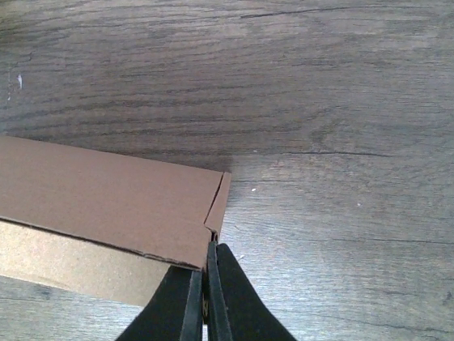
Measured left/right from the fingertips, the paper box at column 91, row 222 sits 0.037 m left.
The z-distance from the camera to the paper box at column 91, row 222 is 0.102 m.
